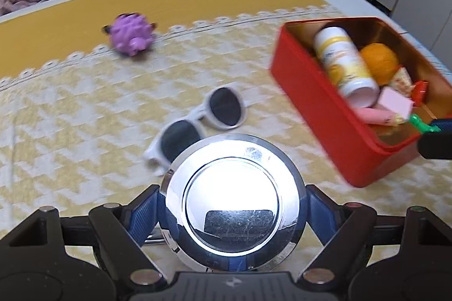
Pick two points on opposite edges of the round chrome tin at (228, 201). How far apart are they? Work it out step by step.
Actual span ≈ 6.6 cm
Edge pixels: (165, 201), (305, 201)
Span in the image = 305 - 165 = 140 px
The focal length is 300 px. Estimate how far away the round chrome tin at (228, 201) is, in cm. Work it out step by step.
Distance from the camera = focal length · actual span / span in the image = 300 · 6.6 / 140 = 14.1 cm
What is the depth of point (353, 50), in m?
0.32
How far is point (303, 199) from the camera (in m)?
0.13
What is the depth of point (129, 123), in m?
0.28
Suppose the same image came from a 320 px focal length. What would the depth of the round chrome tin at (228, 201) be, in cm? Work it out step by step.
Distance from the camera = focal length · actual span / span in the image = 320 · 6.6 / 140 = 15.1 cm
